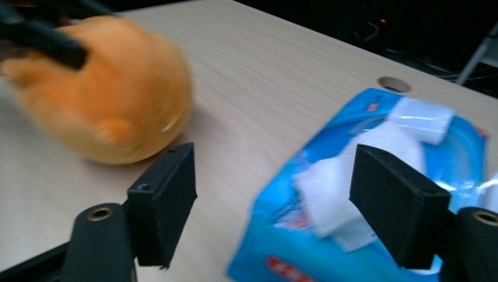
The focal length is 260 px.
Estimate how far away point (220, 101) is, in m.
0.328
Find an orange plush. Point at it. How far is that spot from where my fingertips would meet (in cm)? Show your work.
Where the fingertips would meet: pixel (268, 160), depth ≈ 11.2 cm
Orange plush: pixel (110, 118), depth ≈ 19.0 cm
Forward = object depth − fingertip depth = 19.0 − 11.2 = 7.8 cm
Right of the fingertips ≈ -11.2 cm
Down from the fingertips ≈ -2.6 cm
Distance = √(forward² + right² + down²) = √(7.8² + (-11.2)² + (-2.6)²) = 13.9 cm
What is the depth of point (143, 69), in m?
0.195
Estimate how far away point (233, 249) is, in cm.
18.8
